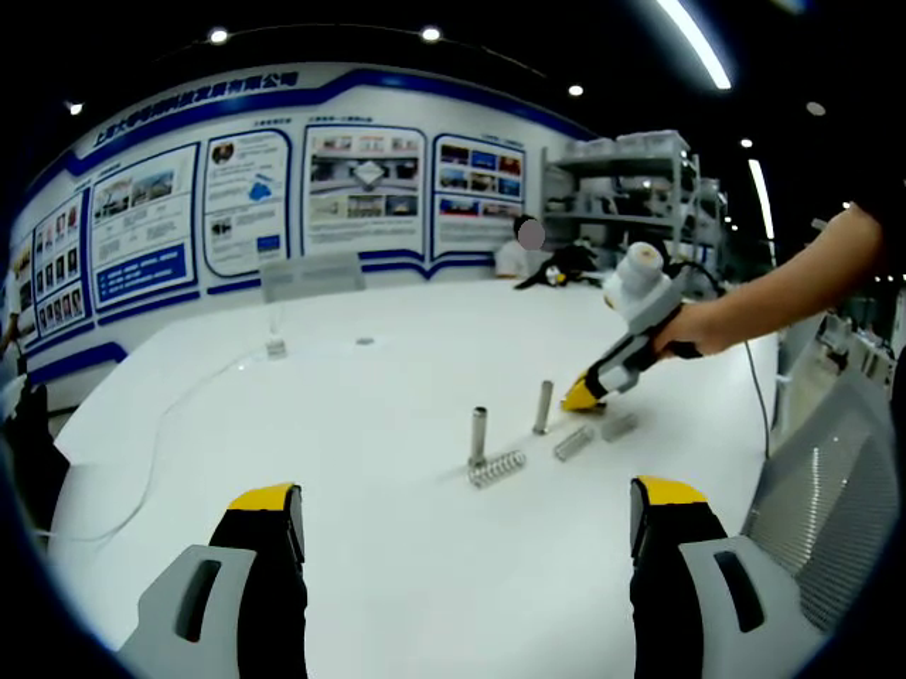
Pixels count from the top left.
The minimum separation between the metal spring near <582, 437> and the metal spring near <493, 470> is 3.0 centimetres.
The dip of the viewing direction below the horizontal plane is 20 degrees.
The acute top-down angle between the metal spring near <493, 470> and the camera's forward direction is 61 degrees.
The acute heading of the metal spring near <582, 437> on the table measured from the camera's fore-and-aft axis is 54 degrees.
